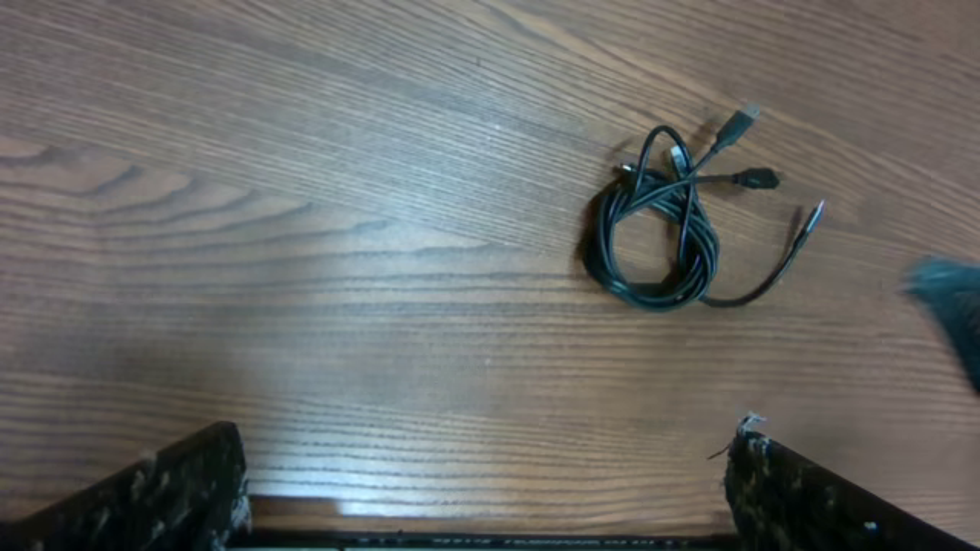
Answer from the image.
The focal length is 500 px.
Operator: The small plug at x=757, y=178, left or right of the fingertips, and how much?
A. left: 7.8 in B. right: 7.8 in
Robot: B.
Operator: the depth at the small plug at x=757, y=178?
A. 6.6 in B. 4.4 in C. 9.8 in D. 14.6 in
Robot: D.
